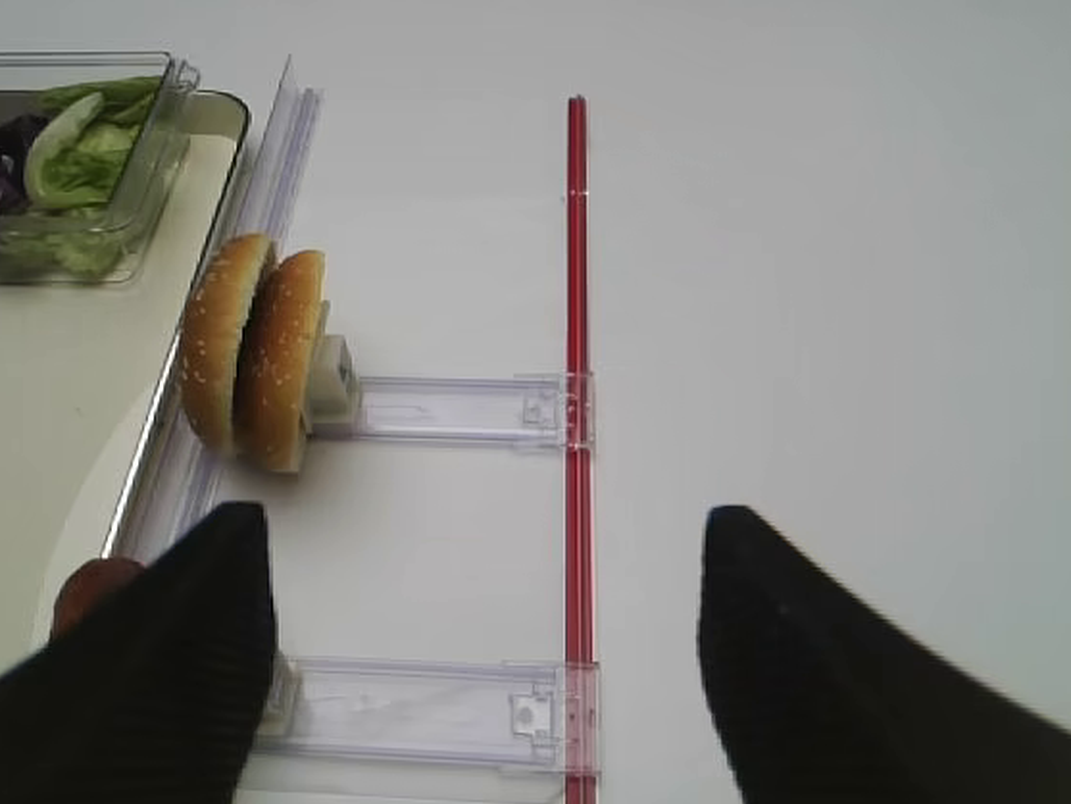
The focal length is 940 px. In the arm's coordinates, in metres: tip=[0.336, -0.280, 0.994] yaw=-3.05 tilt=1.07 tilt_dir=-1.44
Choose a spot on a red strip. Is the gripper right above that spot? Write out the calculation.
Red strip: pixel (579, 514)
Going straight down, the gripper lands: below the picture
Error right in the picture ≈ 0.024 m
Error up in the picture ≈ 0.137 m
Picture right, in the arm's axes = (cos(yaw), sin(yaw)) = (cos(-3.05), sin(-3.05)) = (-0.996, -0.091)
Picture up, in the arm's axes = (-sin(yaw), cos(yaw)) = (0.091, -0.996)
Move = error right * picture right + error up * picture up = 0.024 * (-0.996, -0.091) + 0.137 * (0.091, -0.996) = (-0.011, -0.139) m
Target = tip + move = (0.336, -0.280) + (-0.011, -0.139) = (0.325, -0.419) m
Length of the move = sqrt((-0.011)^2 + (-0.139)^2) = 0.139 m
Lined up (within 0.02 m)? 0.139 >= 0.02, so no
